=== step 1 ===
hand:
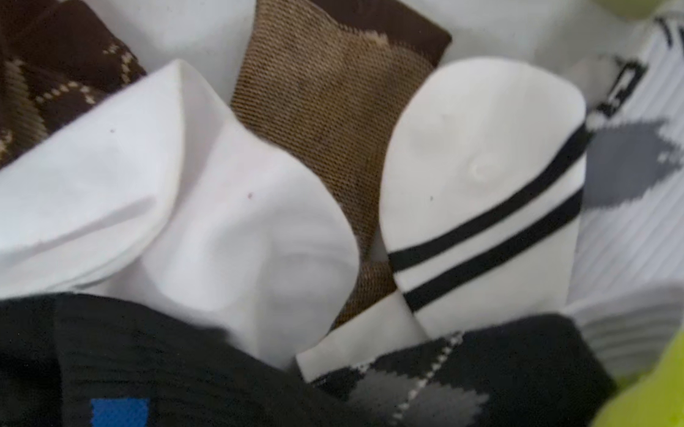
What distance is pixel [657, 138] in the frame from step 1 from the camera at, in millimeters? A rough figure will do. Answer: 131 mm
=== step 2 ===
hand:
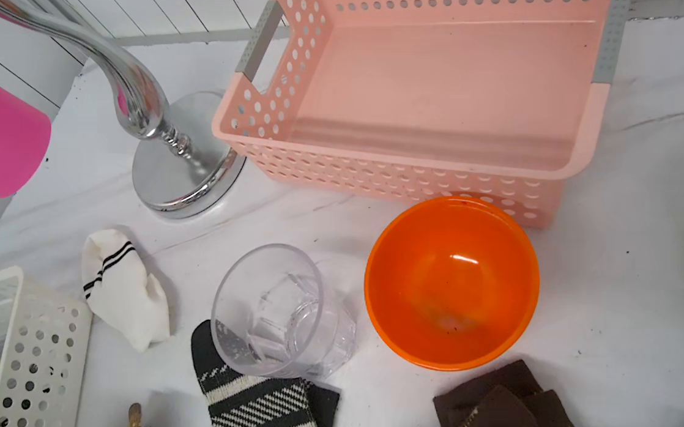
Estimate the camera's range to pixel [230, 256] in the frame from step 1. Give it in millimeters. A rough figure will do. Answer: 110 mm
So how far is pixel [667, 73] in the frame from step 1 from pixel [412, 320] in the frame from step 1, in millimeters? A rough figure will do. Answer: 111 mm
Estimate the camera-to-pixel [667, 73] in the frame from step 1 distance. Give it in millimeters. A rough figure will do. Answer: 135 mm
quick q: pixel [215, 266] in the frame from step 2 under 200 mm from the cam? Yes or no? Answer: no
